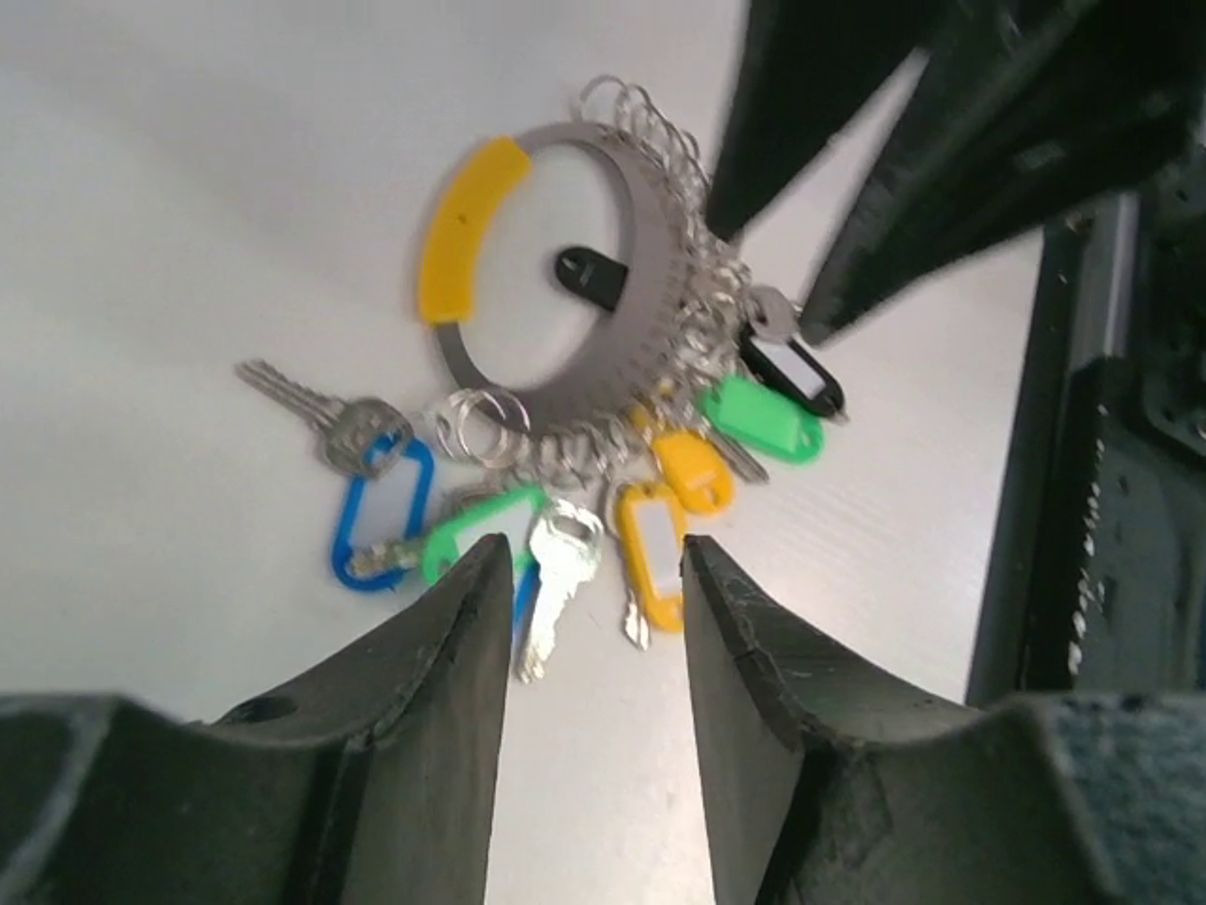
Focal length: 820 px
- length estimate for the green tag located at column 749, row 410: 5 centimeters
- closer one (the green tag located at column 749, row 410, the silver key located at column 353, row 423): The silver key
